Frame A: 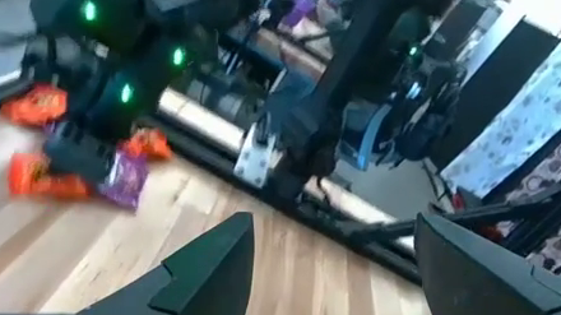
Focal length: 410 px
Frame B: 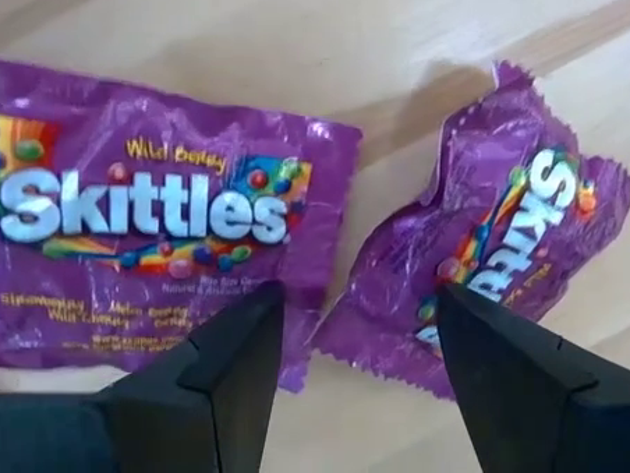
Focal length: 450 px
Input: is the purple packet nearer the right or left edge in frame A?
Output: left
